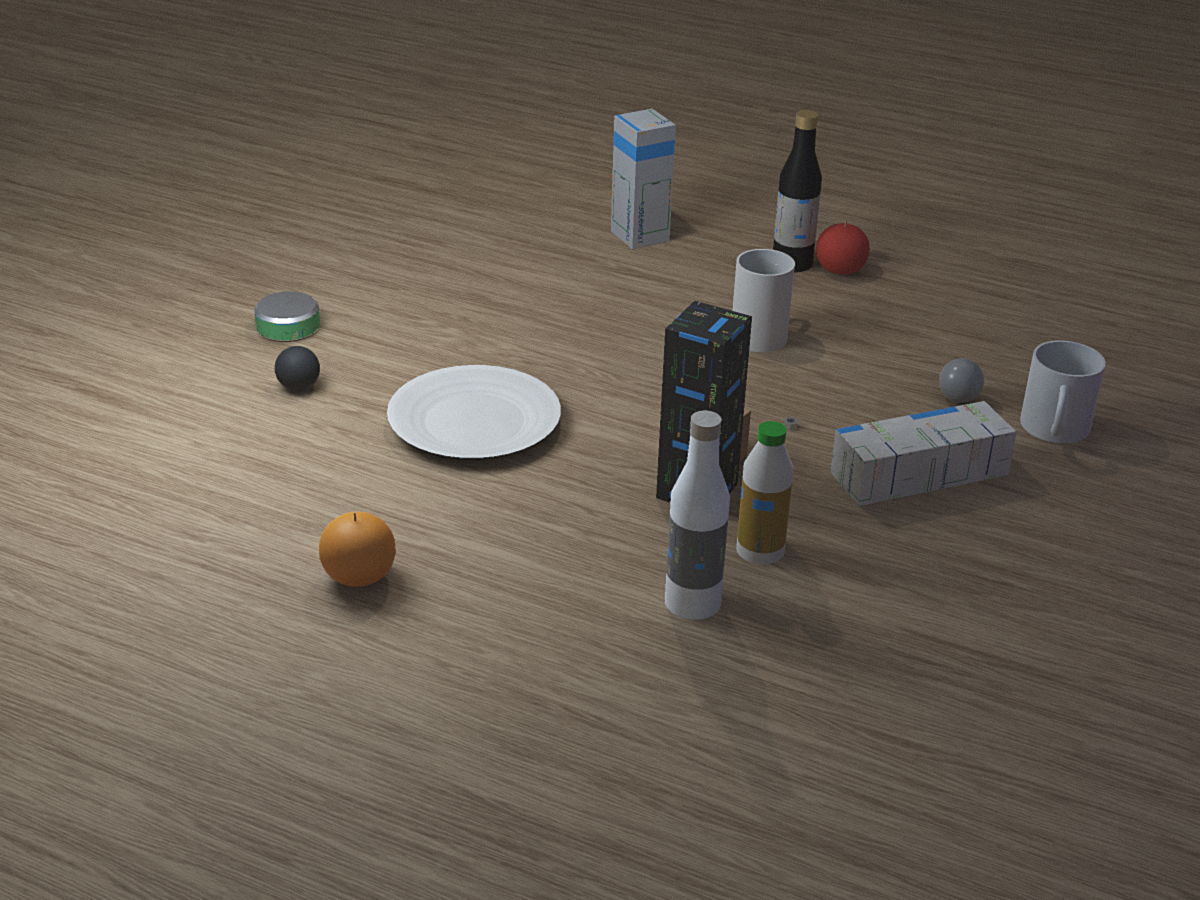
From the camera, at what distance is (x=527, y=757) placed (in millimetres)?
1542

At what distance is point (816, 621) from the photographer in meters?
1.72

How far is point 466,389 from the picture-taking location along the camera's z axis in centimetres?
207.4

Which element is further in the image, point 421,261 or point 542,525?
point 421,261

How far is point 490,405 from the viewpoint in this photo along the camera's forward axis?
6.723ft

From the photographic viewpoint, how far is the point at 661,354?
85.54 inches

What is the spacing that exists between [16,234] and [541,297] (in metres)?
0.80

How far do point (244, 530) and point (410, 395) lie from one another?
313 millimetres

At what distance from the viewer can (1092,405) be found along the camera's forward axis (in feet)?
6.57

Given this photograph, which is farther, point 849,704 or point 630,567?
point 630,567

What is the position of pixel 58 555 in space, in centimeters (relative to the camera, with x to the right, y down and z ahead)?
(-58.9, 11.5, 178.1)

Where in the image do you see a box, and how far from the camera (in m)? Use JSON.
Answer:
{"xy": [702, 384], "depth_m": 1.785}

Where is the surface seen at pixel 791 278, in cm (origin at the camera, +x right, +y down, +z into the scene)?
(25.1, -22.5, 214.5)

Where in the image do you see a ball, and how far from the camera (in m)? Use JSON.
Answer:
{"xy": [961, 380], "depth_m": 2.053}

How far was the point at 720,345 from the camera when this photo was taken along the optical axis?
5.735 feet

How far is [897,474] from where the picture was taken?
1.89m

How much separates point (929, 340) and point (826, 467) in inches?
14.11

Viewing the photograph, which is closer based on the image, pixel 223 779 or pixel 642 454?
pixel 223 779

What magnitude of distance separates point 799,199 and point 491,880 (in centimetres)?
121.5
